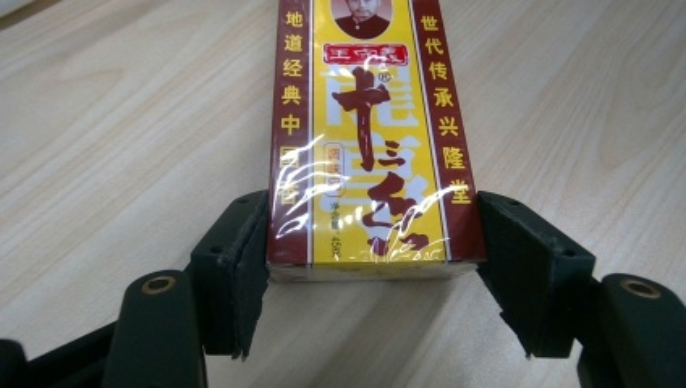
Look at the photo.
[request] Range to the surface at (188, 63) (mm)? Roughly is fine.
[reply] 140 mm.
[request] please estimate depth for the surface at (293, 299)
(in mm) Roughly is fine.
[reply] 110 mm.
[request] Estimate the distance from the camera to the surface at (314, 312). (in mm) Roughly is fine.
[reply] 109 mm.
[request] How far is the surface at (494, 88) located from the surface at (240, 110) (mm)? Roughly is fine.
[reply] 104 mm.
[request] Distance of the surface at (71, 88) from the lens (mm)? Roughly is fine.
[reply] 133 mm.
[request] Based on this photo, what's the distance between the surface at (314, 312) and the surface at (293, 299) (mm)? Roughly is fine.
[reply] 8 mm.
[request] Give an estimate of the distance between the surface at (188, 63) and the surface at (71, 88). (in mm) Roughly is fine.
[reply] 44 mm.
